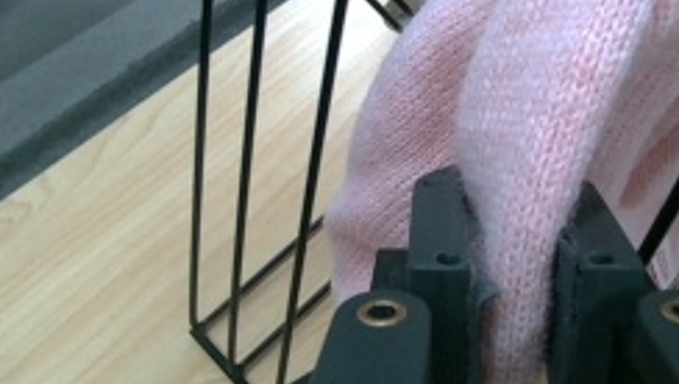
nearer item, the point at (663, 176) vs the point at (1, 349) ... the point at (663, 176)
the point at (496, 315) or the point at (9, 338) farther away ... the point at (9, 338)
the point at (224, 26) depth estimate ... 139 cm
